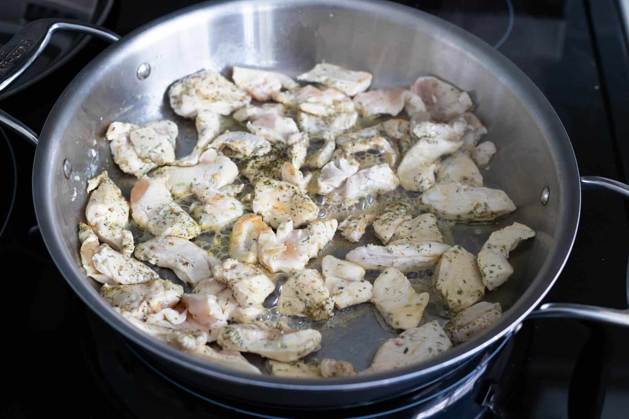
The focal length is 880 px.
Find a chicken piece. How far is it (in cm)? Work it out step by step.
Position in the image: (398, 256)
Opposite edges: (345, 259), (448, 247)
Apparent size = √((448 - 345)² + (259 - 247)²) = 104 px
Real size ≈ 6.2 cm
Depth = focal length · real size / apparent size = 880 · 6.2 / 104 = 52.5 cm
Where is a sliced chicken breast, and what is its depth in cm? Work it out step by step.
Position in the image: (270, 340)
Opposite edges: (219, 335), (319, 345)
Apparent size = √((319 - 219)² + (345 - 335)²) = 100 px
Real size ≈ 5.4 cm
Depth = focal length · real size / apparent size = 880 · 5.4 / 100 = 47.5 cm
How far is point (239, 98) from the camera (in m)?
0.621
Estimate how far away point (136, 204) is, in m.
0.548
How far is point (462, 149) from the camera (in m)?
0.597
